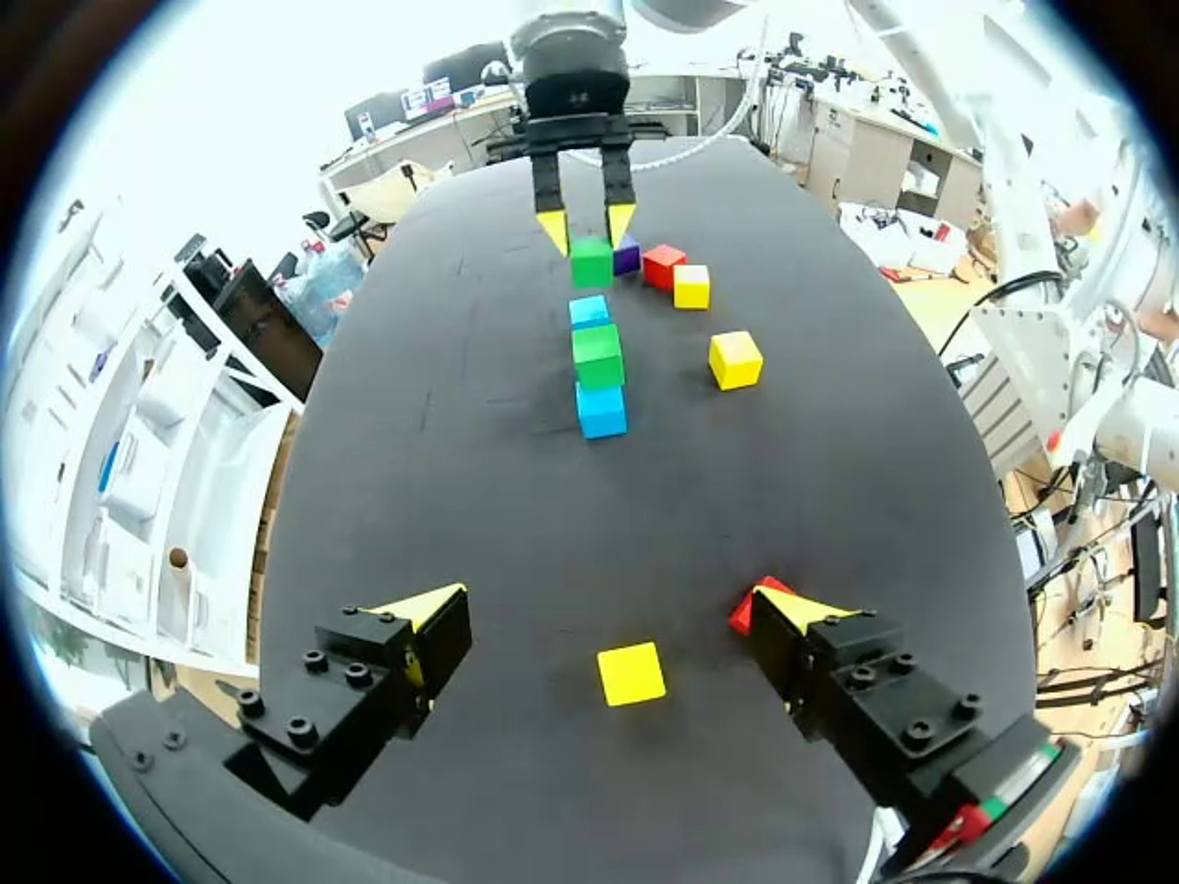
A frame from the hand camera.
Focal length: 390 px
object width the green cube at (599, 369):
30 millimeters
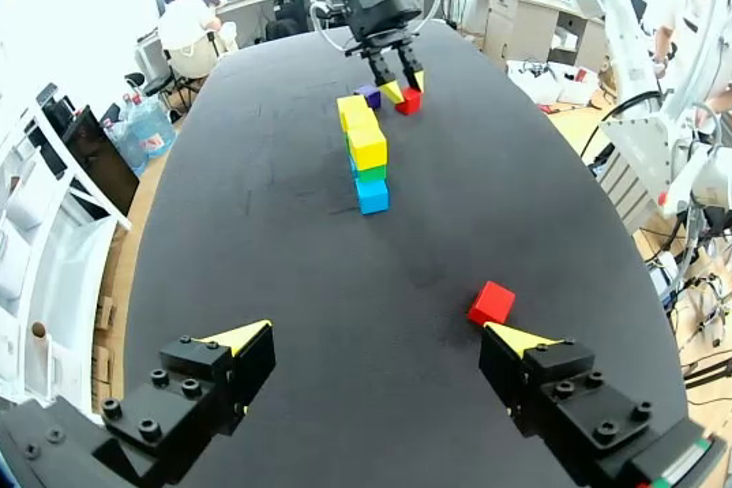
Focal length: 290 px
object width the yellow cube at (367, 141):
34 millimeters
